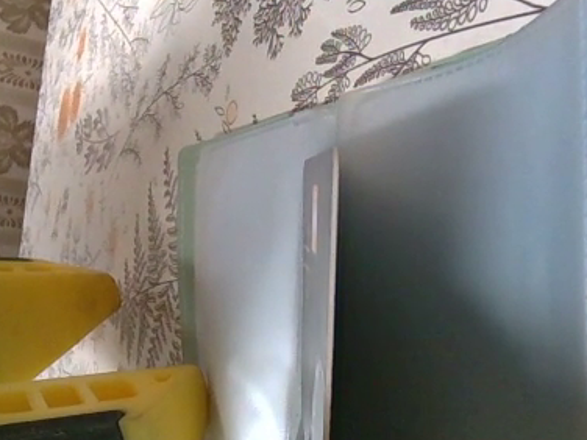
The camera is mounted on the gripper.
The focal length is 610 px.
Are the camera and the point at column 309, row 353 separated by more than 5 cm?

yes

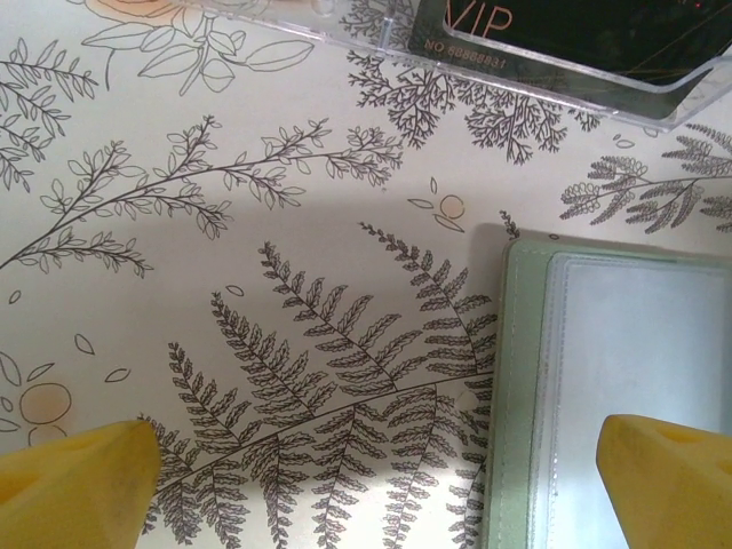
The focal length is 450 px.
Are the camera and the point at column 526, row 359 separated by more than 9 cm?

yes

